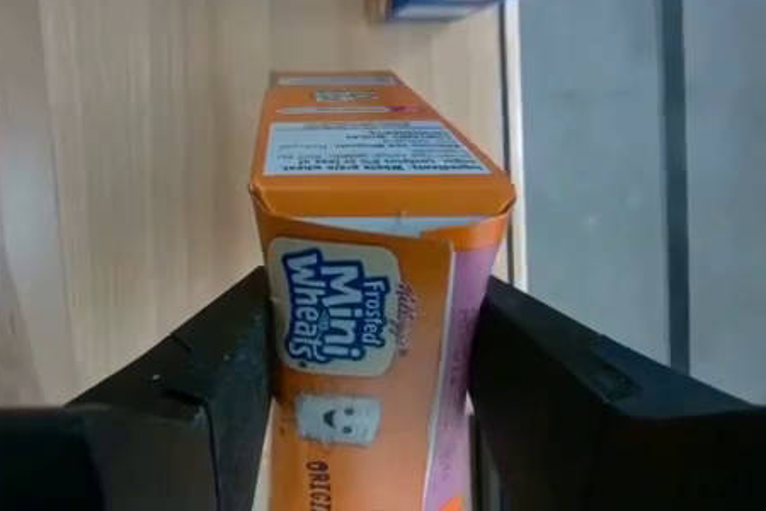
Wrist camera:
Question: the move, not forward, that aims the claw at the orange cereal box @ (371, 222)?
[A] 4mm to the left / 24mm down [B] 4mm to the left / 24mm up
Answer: B

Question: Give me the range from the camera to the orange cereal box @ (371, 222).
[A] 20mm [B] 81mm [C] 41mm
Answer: B

